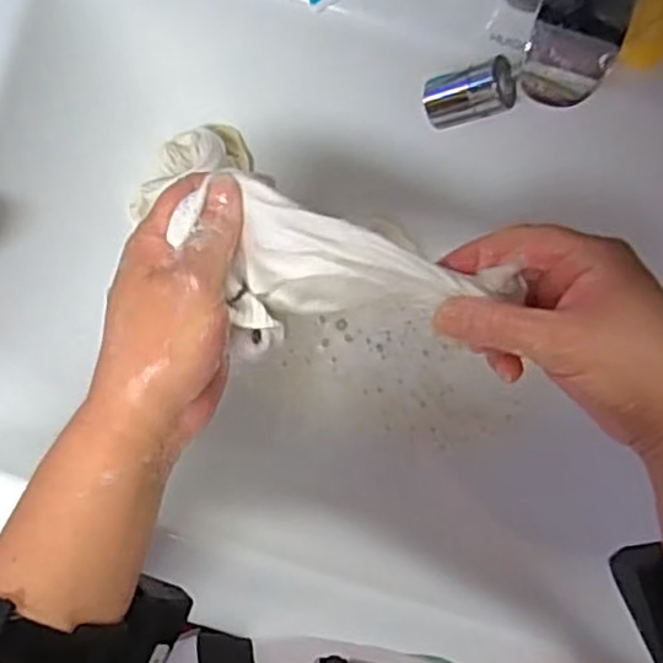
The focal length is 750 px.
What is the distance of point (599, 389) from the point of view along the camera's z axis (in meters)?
0.348

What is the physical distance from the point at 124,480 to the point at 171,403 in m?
0.039

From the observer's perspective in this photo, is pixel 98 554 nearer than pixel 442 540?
Yes

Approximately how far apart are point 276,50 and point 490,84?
0.214 metres

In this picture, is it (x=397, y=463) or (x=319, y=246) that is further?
(x=397, y=463)

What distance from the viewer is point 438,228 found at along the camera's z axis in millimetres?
612

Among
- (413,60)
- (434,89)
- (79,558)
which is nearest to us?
(79,558)

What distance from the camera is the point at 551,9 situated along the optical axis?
36.5 cm

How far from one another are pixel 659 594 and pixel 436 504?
221 millimetres

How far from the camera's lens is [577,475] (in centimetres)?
57.8

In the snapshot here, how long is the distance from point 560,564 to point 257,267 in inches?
13.63

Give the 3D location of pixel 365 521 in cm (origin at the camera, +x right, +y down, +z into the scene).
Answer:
(2.4, 14.7, 57.9)

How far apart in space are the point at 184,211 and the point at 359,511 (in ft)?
1.069

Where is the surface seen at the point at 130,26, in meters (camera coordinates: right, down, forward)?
(-0.142, -0.211, 0.523)

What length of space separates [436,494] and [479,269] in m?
0.264

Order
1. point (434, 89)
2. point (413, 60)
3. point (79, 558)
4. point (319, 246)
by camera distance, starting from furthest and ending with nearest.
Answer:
1. point (413, 60)
2. point (434, 89)
3. point (319, 246)
4. point (79, 558)

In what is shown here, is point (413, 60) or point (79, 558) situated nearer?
point (79, 558)

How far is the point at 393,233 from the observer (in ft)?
1.956

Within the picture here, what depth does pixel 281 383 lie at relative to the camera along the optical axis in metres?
0.586

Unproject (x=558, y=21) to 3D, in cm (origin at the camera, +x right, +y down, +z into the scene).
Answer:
(9.9, -13.9, 36.7)

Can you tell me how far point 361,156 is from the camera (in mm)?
594

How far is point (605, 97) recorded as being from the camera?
0.547 meters

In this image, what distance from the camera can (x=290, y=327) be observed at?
588 millimetres
